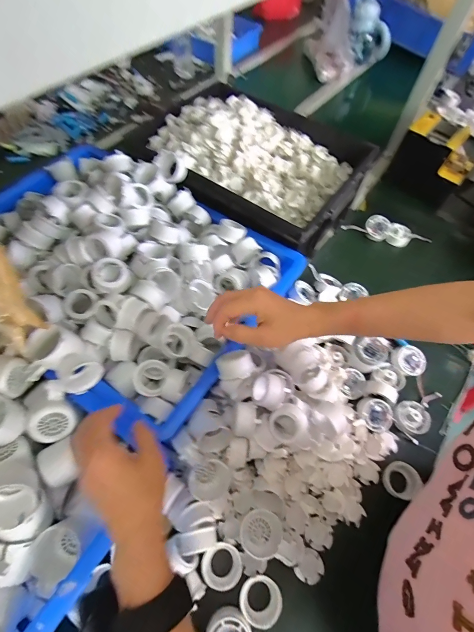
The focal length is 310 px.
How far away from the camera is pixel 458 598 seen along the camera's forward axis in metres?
0.178

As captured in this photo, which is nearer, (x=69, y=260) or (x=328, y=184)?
(x=69, y=260)

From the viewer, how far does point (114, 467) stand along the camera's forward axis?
276 mm

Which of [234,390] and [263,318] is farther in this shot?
[234,390]

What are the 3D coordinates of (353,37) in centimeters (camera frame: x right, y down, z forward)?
(43.8, -103.6, 123.3)

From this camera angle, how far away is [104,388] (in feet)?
1.490

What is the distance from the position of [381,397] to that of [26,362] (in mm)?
565

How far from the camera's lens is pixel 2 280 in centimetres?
38.5

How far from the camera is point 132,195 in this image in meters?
0.577

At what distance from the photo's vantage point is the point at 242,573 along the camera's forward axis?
16.79 inches

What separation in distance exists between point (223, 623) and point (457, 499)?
1.102 ft

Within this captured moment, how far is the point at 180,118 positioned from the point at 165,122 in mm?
39

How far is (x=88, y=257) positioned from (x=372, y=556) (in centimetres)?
73.3

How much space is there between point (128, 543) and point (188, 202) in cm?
55.6

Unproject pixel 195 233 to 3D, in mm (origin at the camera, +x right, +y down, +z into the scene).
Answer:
(-87, -166, 657)

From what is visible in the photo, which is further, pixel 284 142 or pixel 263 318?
pixel 284 142

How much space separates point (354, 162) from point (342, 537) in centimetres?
79.5

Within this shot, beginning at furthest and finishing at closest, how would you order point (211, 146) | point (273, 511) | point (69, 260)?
point (211, 146), point (69, 260), point (273, 511)

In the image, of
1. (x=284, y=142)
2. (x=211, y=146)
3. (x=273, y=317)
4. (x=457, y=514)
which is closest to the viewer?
(x=457, y=514)

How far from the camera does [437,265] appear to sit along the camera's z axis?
2.618ft

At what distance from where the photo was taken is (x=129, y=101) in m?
1.067

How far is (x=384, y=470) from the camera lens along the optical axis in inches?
20.18

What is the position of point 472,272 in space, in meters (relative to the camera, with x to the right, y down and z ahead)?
(0.577, -0.102, 0.775)
